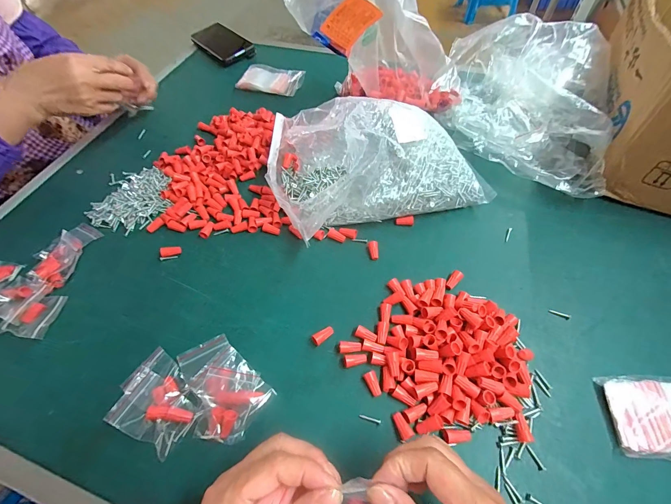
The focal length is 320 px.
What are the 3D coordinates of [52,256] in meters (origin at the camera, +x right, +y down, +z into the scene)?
(-0.350, 0.006, 0.393)

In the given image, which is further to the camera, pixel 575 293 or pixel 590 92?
pixel 590 92

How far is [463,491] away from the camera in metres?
0.178

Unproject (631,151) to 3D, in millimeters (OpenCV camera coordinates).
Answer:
(346, -117, 371)

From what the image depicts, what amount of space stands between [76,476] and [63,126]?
0.591 meters

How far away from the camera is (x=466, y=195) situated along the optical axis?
40.7 cm

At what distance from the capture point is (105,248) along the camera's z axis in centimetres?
41.3

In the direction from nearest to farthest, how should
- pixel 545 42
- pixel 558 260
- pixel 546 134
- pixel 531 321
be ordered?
pixel 531 321 → pixel 558 260 → pixel 546 134 → pixel 545 42

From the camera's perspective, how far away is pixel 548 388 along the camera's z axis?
0.298 metres

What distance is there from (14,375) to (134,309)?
0.418ft

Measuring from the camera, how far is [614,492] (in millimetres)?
258

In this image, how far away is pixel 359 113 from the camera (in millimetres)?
387

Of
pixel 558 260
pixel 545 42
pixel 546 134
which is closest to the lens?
pixel 558 260

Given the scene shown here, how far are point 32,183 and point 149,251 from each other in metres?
0.263

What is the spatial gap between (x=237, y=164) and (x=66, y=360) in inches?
12.29

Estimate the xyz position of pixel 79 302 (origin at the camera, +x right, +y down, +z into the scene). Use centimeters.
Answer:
(-30.0, 5.9, 37.3)

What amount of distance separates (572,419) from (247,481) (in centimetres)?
28.5

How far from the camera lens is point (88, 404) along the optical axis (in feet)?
1.038

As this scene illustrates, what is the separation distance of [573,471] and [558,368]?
3.36 inches

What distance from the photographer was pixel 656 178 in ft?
1.221

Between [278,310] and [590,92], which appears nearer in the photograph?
[278,310]

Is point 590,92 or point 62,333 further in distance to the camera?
point 590,92

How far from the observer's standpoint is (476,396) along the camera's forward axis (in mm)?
284
